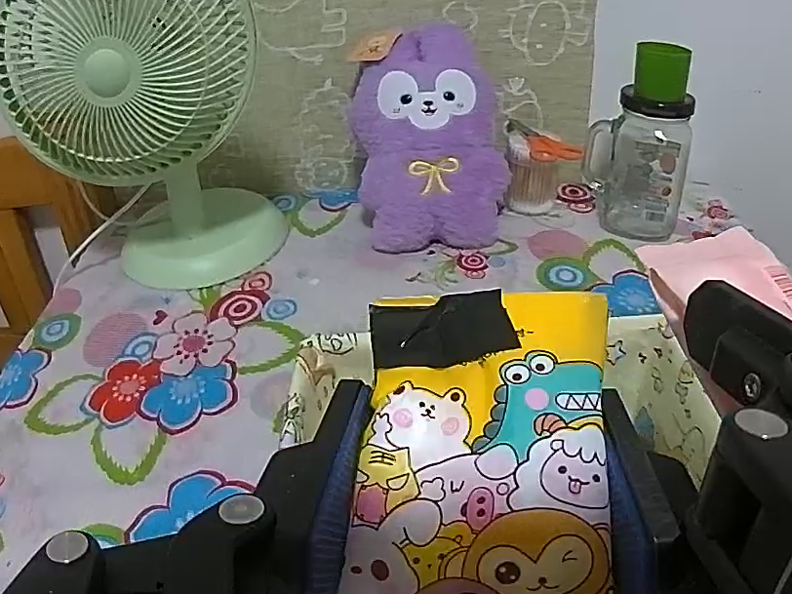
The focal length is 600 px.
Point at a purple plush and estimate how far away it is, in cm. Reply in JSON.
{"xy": [437, 175], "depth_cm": 52.6}
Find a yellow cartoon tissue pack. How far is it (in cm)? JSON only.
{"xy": [480, 532], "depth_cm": 9.1}
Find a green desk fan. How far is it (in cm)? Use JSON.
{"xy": [123, 25], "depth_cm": 33.8}
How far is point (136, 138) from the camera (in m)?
0.384
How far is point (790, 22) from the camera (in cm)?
62.6
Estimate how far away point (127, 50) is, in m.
0.344
